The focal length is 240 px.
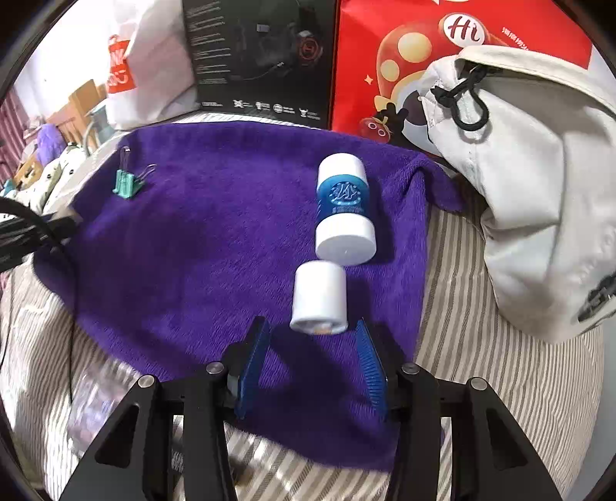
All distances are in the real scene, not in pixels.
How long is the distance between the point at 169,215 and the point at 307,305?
0.148 metres

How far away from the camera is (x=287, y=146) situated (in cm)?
18.8

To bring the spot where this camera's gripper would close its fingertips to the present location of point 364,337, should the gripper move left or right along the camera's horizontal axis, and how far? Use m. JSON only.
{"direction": "right", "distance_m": 0.022}

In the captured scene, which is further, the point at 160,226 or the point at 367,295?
the point at 160,226

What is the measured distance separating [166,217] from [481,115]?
23.5 cm

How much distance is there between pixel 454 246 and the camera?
0.169 m

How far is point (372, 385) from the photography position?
0.269 ft

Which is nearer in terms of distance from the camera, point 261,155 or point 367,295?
point 367,295

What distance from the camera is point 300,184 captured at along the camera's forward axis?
0.187 meters

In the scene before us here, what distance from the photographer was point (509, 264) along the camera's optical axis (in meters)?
0.121

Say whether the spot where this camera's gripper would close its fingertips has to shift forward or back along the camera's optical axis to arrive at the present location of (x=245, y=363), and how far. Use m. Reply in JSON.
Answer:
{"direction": "back", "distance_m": 0.050}

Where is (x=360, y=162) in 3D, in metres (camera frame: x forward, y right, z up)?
(0.159, 0.034, 0.072)

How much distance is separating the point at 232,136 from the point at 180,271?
0.135 m

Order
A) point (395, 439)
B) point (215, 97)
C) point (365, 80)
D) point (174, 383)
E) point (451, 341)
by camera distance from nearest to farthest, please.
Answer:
point (174, 383), point (395, 439), point (451, 341), point (365, 80), point (215, 97)

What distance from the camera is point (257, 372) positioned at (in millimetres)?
87

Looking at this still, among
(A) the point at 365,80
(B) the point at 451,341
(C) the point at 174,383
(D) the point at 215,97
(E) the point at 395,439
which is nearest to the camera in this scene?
(C) the point at 174,383

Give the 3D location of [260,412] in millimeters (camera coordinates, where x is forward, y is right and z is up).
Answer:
(107, -29, -81)

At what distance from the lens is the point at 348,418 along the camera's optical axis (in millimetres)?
107

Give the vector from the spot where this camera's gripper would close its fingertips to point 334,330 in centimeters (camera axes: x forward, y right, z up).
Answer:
(-0.8, 1.0, 0.1)

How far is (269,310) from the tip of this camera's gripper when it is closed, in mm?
29

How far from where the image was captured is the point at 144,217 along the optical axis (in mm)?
172

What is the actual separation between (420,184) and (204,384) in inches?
6.68

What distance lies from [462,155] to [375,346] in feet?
0.372

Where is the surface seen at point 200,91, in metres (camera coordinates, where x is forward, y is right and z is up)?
(0.249, -0.164, 0.249)

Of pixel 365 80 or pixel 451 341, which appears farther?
pixel 365 80

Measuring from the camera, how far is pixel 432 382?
2.62 inches

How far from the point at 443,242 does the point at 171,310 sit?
20.8 centimetres
